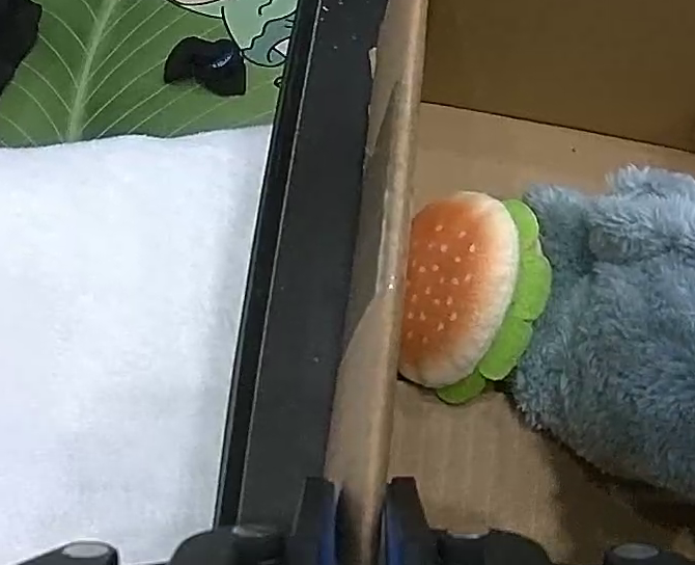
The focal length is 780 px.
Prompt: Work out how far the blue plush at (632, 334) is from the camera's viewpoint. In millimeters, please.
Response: 185

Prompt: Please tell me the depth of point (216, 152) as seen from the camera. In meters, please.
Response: 0.277

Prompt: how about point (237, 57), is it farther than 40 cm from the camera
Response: Yes

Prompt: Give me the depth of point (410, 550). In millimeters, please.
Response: 109

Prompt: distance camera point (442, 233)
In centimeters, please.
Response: 21.6

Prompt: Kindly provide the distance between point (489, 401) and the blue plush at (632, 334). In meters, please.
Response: 0.056

